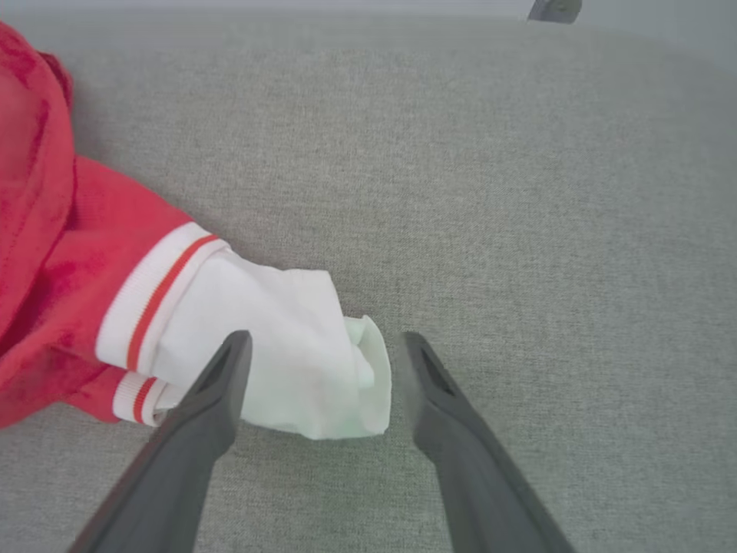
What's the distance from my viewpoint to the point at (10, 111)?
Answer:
approximately 146 mm
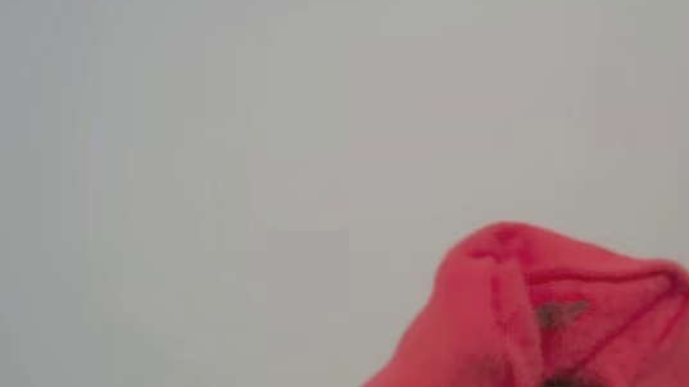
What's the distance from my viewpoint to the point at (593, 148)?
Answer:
approximately 462 mm
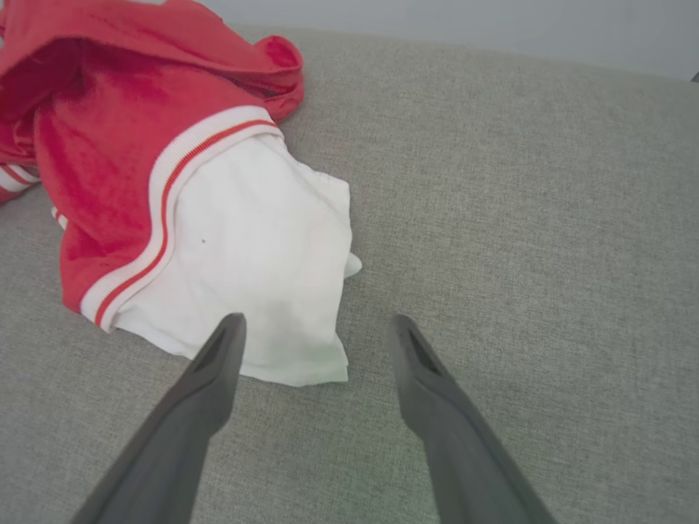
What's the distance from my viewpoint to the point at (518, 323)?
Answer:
approximately 178 mm
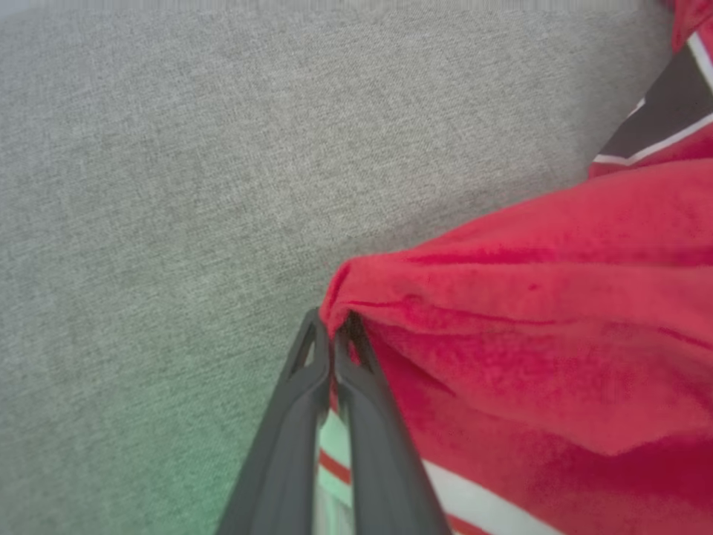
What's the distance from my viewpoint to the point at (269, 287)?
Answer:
approximately 128 mm
